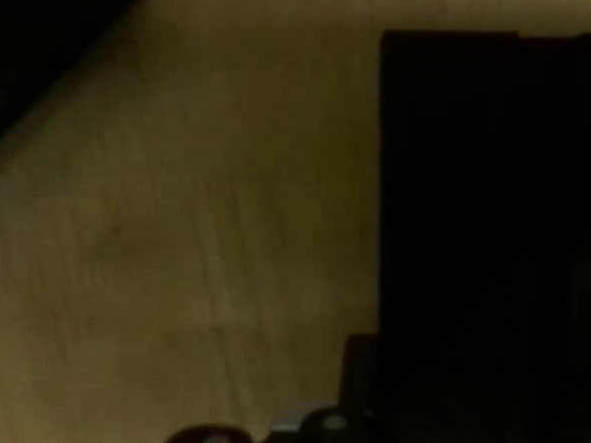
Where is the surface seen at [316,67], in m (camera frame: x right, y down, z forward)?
(0.005, -0.035, 0.173)

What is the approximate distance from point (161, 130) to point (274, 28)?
3.6cm

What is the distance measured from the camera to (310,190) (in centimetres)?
17.8

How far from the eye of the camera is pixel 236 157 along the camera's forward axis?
180 millimetres

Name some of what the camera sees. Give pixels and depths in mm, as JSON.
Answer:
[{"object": "matte black rectangular bar", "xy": [464, 209], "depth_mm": 141}]

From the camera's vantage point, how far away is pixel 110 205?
7.37 inches

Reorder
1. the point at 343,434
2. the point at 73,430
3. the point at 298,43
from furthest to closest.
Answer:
the point at 73,430
the point at 298,43
the point at 343,434

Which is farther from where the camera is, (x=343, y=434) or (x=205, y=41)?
(x=205, y=41)

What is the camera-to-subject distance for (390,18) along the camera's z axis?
16.9 cm

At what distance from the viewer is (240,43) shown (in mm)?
175

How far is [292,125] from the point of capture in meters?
0.176

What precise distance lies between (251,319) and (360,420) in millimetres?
70

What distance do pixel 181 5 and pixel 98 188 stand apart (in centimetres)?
4.8

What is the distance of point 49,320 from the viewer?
0.639 ft

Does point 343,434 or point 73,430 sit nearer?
point 343,434

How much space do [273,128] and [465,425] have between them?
8.1 cm

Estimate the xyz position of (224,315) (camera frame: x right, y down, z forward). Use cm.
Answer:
(-1.8, 2.4, 18.7)

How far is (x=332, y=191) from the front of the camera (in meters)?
0.177
